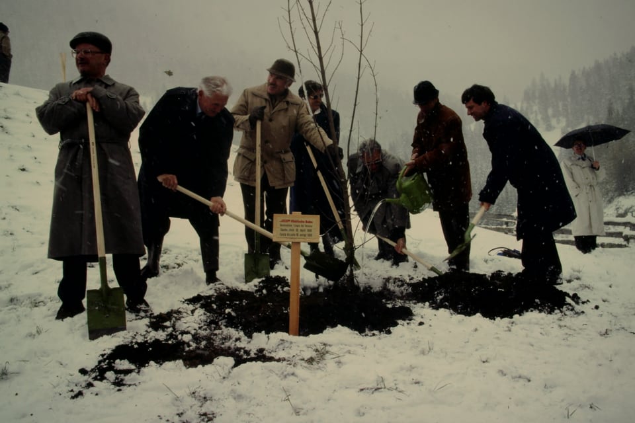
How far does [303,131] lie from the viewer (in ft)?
14.4

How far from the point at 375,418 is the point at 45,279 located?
3.66 meters

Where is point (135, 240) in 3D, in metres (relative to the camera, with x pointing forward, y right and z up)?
(2.96, -1.46, -0.23)

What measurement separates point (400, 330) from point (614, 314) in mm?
1851

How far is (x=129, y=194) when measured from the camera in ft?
9.77

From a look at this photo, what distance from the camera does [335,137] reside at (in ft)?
11.7

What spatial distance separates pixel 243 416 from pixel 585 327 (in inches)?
101

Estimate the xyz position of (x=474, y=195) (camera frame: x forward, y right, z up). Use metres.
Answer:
(56.22, 23.91, 2.37)

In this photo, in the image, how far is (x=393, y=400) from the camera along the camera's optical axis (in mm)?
1895

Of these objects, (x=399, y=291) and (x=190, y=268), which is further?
(x=190, y=268)

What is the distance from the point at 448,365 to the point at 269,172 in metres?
2.81

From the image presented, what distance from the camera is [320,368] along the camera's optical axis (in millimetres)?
2223

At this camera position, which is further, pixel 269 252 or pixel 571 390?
pixel 269 252

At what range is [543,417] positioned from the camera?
1.75 m

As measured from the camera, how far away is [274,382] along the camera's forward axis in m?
2.06

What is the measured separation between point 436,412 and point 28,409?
2.02 metres

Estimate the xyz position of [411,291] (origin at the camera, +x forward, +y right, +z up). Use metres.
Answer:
(3.64, 0.92, -0.79)

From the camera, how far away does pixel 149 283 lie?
3.77 metres

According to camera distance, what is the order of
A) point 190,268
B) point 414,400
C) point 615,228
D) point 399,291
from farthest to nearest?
1. point 615,228
2. point 190,268
3. point 399,291
4. point 414,400

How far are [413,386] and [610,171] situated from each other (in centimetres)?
5494

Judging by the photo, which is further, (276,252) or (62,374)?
(276,252)

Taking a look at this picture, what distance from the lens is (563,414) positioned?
5.80ft

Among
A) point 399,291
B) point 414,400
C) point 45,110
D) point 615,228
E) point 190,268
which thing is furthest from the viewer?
point 615,228
